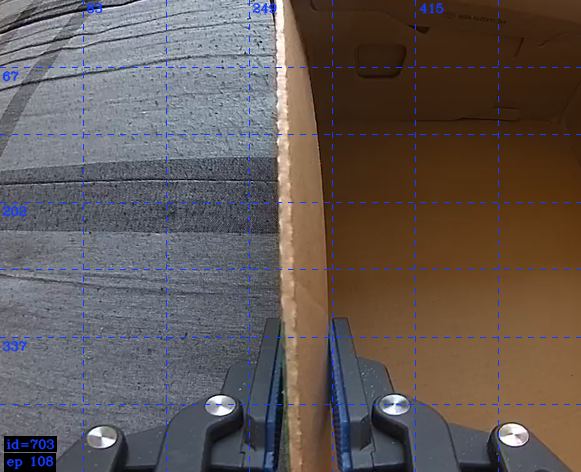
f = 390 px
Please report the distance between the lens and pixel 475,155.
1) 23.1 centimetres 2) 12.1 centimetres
1
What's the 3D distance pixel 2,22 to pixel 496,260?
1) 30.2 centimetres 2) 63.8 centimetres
2
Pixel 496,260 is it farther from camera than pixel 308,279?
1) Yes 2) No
1
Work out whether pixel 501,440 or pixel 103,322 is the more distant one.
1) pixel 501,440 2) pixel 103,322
2
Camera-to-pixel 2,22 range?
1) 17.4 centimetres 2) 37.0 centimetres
2
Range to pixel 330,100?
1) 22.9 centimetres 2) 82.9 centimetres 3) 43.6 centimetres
1
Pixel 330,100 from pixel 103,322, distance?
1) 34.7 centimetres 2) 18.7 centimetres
2
